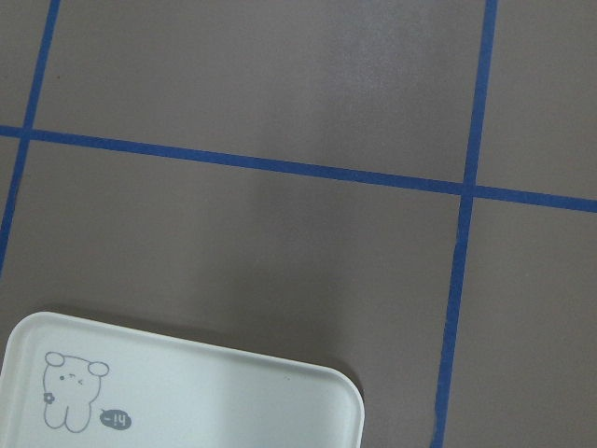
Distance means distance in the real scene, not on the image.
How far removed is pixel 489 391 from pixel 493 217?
0.465 feet

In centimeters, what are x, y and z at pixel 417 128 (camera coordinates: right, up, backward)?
(10.2, 8.1, -37.0)

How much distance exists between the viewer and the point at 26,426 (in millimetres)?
377

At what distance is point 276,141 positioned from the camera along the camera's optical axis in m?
0.381

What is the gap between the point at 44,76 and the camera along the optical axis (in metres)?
0.407

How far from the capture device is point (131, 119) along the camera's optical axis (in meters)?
0.395

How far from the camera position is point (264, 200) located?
378 millimetres

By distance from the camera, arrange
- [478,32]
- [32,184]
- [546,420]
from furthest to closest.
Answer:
[32,184] > [478,32] > [546,420]

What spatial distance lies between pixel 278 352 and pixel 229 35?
0.940ft

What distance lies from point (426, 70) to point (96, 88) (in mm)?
301

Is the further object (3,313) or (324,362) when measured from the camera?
(3,313)

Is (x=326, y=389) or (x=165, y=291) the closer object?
(x=326, y=389)

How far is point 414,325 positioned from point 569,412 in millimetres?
137

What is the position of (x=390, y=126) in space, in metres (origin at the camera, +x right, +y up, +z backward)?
(0.079, 0.083, -0.372)

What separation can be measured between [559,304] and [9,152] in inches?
19.84

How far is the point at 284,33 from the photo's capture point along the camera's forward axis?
388 mm

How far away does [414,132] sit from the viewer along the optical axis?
0.370 metres

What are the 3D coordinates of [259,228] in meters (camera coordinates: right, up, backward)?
(-0.034, -0.005, -0.376)

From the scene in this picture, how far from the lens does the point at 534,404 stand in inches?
13.49

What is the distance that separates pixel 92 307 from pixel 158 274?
0.218 ft

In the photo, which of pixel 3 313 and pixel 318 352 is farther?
pixel 3 313

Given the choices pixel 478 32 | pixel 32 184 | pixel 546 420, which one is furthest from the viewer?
pixel 32 184

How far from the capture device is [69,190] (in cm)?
39.5
